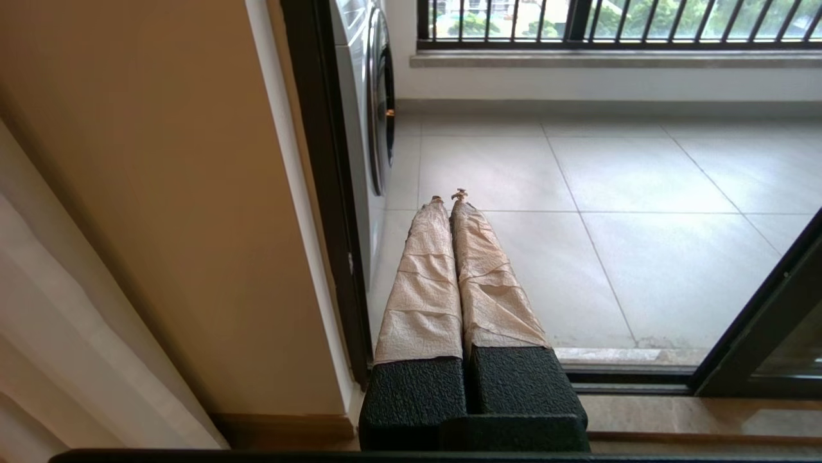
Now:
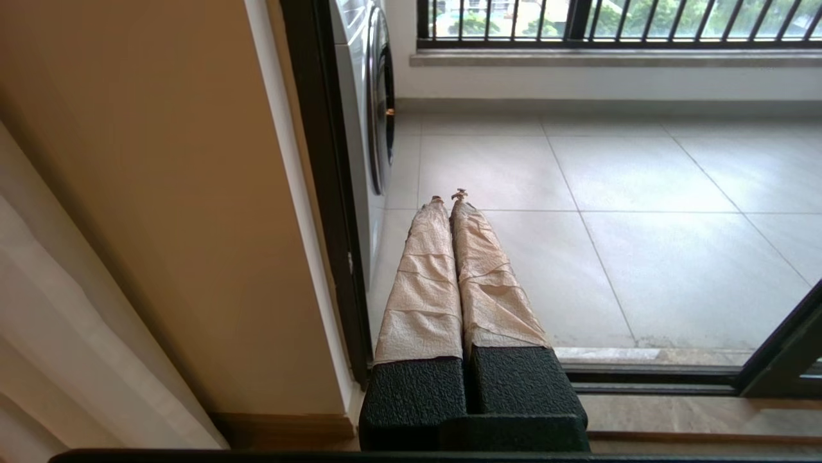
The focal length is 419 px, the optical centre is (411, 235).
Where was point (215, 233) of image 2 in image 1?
[216, 233]
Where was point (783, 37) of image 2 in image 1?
[783, 38]
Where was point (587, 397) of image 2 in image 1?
[587, 397]
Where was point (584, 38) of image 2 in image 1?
[584, 39]
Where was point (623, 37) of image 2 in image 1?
[623, 38]
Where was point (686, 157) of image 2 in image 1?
[686, 158]
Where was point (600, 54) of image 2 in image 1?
[600, 55]
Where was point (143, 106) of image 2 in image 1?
[144, 107]
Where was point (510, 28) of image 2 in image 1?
[510, 29]
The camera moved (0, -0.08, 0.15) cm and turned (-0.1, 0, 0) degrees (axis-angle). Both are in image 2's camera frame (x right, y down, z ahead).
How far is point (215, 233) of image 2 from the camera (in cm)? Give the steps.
In image 1: (216, 233)
Lens distortion: small
Corrected for the turn = (216, 233) rotated by (0.1, 0, 0) degrees = (216, 232)
Parallax in x = 216 - 215 = 1 px, too small to triangulate
Depth: about 57.1 cm
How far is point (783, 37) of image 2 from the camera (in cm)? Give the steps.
In image 1: (783, 38)
Lens distortion: small
Corrected for the turn = (783, 38) rotated by (0.1, 0, 0) degrees = (783, 37)
Parallax in x = 783 - 783 = 0 px, too small to triangulate
Depth: about 200.1 cm
